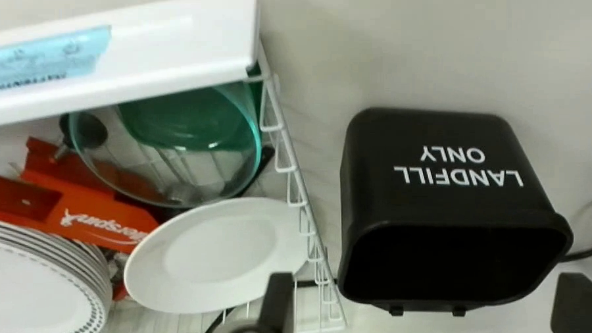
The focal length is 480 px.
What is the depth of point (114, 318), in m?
0.721
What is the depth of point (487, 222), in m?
0.374
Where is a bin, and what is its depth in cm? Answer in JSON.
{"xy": [446, 199], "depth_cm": 39.0}
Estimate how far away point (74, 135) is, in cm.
40.3
